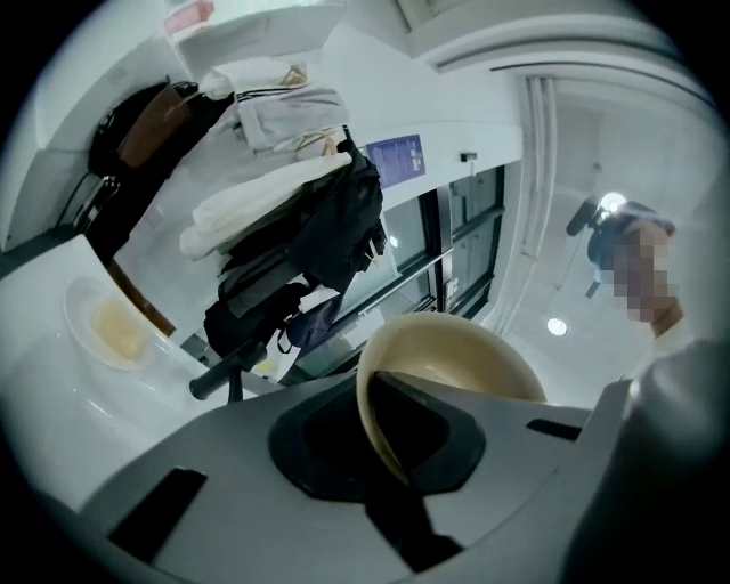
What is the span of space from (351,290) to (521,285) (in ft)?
13.783

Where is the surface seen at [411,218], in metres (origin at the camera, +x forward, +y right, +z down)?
(1.878, 0.486, -0.823)

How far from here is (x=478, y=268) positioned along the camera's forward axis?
3.440 meters

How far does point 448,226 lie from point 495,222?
197.7cm

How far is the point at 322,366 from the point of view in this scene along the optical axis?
2.093m

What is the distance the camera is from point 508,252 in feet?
10.358

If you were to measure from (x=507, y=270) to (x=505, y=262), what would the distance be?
19.9cm

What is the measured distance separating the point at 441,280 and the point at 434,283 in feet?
0.426

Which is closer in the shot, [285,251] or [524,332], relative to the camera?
[285,251]

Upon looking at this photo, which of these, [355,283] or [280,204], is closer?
[280,204]

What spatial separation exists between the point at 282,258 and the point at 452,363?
0.677 m

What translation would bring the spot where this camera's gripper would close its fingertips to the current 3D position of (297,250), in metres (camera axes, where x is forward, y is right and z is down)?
(0.434, -0.249, -0.184)

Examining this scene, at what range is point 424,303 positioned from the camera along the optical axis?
265.0cm

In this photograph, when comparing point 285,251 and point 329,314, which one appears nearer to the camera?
point 285,251

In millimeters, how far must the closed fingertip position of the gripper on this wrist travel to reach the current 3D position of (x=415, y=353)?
35

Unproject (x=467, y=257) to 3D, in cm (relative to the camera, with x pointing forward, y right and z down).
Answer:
(289.0, 179.9, -59.3)

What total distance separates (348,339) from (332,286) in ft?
4.966

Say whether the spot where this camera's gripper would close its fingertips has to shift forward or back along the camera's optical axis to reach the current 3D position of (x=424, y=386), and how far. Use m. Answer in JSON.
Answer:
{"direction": "back", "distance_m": 0.032}

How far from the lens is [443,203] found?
1.756m

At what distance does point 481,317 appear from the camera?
4151 mm

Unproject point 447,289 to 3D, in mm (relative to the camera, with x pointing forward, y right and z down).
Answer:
(2616, 1258, -4)

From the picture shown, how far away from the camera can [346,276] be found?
73.1 cm

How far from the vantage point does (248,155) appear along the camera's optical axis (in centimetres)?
60.1

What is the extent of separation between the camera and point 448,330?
128mm

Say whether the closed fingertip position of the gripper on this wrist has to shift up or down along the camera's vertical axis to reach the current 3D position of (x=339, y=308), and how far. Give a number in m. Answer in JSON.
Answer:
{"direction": "down", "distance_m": 0.059}

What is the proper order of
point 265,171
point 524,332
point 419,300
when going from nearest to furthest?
point 265,171 → point 419,300 → point 524,332

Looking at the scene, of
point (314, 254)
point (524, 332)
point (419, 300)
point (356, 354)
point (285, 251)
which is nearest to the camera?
point (285, 251)
